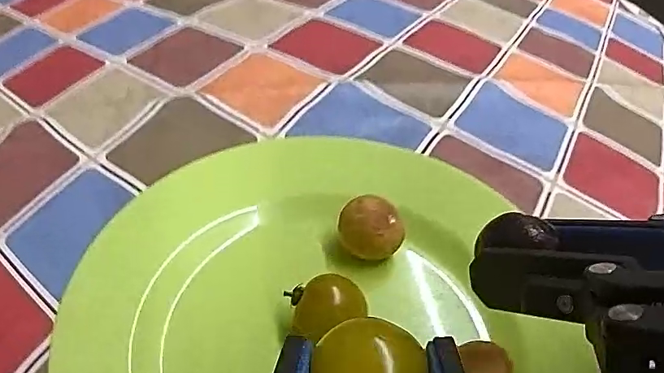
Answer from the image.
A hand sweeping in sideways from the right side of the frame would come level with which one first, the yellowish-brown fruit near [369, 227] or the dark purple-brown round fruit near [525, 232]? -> the dark purple-brown round fruit
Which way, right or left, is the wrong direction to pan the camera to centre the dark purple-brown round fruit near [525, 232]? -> left
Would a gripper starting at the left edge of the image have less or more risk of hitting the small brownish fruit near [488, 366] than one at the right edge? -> less
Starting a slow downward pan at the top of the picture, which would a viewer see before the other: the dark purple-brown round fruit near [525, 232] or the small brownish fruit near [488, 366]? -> the dark purple-brown round fruit
